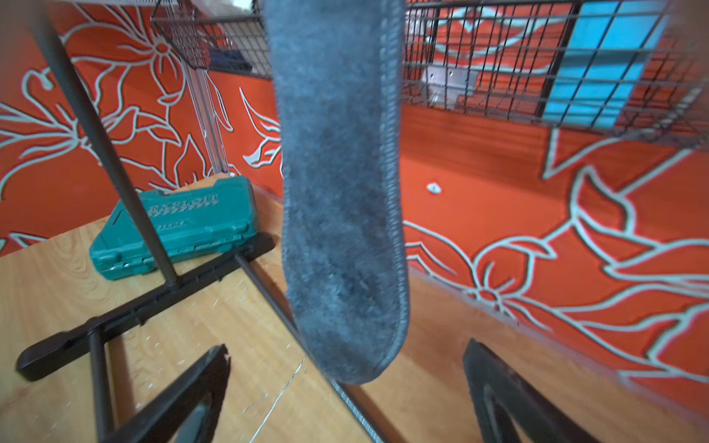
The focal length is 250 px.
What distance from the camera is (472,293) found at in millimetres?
397

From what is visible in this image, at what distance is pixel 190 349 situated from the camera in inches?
12.22

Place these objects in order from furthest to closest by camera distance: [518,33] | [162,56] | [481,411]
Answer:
[162,56] > [518,33] > [481,411]

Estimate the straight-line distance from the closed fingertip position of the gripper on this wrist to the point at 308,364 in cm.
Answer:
23.8

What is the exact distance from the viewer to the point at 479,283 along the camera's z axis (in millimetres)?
383

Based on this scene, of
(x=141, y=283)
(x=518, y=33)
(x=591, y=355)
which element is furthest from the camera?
(x=141, y=283)

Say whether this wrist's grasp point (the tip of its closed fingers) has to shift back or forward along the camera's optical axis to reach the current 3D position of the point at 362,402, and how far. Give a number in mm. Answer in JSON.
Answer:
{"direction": "forward", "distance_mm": 171}

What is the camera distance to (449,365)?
299mm

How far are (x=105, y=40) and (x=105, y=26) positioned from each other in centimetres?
2.3

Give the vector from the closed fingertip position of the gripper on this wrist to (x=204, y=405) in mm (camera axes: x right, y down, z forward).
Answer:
(-48, 8, -13)

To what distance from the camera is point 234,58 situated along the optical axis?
32.0 centimetres

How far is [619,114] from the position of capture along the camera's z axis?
132mm

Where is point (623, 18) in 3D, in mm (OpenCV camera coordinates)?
(118, -78, 106)

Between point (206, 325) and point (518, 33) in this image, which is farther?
point (206, 325)

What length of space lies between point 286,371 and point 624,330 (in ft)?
1.31

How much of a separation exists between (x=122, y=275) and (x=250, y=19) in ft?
1.35

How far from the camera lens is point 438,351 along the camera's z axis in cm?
31.3

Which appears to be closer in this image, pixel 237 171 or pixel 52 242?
pixel 52 242

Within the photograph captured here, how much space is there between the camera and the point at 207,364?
0.271 feet

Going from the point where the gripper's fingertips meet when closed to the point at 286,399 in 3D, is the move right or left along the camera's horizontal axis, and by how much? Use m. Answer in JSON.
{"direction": "left", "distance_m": 0.066}

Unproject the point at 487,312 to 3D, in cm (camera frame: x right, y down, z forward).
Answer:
(20.5, 13.1, 36.0)

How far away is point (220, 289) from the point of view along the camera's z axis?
1.261 ft

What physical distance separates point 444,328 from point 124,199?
1.378 ft

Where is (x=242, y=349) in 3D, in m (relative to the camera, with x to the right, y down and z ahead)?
(-0.131, 0.156, 0.312)

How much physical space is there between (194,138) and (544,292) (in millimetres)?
814

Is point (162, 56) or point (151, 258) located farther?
point (162, 56)

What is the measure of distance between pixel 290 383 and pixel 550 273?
0.34 m
